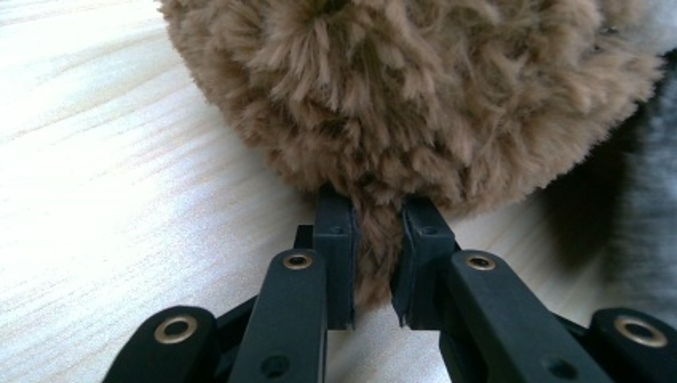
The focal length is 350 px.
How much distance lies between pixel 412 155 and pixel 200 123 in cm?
9.9

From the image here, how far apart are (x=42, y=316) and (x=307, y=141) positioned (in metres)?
0.095

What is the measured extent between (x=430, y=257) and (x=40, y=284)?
11.5 cm

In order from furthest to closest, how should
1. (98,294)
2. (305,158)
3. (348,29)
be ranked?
(98,294) → (305,158) → (348,29)

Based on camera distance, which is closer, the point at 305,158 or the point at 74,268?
the point at 305,158

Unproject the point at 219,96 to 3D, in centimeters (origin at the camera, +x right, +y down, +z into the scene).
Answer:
(-3.0, -2.4, 8.7)

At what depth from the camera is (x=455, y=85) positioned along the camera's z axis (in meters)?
0.072

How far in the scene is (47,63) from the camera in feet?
0.459

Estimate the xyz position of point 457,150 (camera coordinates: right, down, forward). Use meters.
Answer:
(0.027, -0.009, 0.079)

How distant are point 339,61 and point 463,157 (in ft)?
0.116

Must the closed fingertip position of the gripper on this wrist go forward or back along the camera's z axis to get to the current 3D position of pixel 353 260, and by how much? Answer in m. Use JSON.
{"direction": "back", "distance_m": 0.033}

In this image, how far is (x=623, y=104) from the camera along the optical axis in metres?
0.079

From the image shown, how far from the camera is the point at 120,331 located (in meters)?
0.104

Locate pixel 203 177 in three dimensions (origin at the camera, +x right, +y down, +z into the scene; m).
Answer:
(-0.052, -0.005, 0.132)

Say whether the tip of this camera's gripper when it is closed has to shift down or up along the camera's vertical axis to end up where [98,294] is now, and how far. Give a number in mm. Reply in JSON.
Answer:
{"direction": "down", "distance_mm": 24}

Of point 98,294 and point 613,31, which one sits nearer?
point 613,31

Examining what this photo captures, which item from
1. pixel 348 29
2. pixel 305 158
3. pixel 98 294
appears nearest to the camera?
pixel 348 29

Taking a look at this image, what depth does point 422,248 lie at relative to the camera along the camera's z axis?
7.6 centimetres

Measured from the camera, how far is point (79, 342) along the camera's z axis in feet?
0.328

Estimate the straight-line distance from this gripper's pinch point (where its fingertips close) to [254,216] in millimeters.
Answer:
45

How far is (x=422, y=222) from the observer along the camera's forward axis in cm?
8.0

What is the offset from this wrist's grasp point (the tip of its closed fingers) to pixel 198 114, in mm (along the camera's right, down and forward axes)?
(-68, -40, 31)

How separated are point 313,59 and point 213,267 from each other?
0.266 feet

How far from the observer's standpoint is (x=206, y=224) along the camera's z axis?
125mm

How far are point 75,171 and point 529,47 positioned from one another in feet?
0.470

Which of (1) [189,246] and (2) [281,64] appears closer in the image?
(2) [281,64]

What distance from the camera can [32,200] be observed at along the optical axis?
0.374 ft
